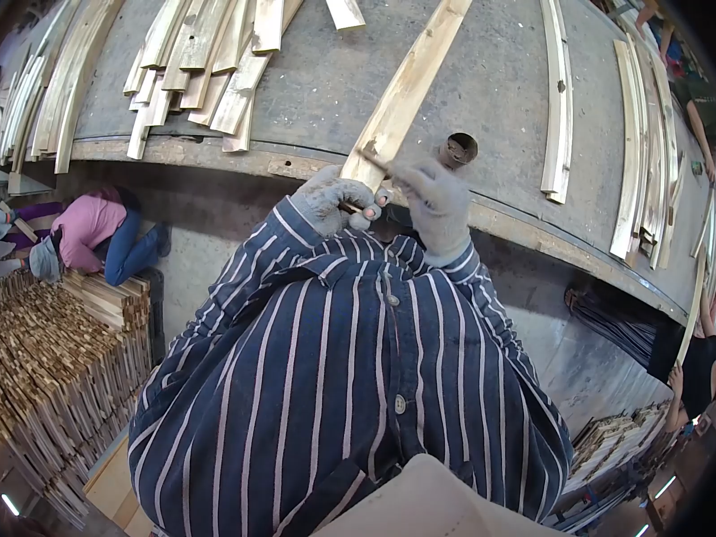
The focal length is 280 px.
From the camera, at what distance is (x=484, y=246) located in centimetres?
131.6

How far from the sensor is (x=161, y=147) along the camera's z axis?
0.421 metres

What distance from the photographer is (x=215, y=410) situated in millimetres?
143

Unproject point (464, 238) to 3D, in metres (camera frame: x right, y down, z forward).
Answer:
(0.128, -0.036, 0.312)

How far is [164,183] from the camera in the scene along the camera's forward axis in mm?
1186

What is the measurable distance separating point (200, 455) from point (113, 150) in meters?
0.690

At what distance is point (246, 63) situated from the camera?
1.166 ft

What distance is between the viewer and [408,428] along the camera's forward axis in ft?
0.469

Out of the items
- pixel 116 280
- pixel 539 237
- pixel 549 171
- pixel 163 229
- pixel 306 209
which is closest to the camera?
pixel 306 209

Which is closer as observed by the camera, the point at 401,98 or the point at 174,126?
the point at 401,98

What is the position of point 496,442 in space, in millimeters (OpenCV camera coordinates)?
(108, 129, 157)

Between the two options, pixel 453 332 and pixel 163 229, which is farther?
pixel 163 229

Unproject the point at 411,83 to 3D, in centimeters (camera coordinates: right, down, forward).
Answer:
(7.7, -24.6, 30.2)

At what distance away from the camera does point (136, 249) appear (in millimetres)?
1028

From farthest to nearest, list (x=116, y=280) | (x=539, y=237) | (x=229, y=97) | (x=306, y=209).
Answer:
(x=116, y=280) > (x=539, y=237) > (x=229, y=97) > (x=306, y=209)

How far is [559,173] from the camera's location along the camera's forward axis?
15.95 inches

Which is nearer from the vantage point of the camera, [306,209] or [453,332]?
[453,332]

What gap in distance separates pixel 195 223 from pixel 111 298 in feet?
2.051

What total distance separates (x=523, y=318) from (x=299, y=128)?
154.6 cm

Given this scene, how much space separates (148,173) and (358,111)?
1.397m

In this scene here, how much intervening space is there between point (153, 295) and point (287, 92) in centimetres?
142.6

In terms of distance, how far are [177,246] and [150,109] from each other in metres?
1.134

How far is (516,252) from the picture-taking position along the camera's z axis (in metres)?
1.298
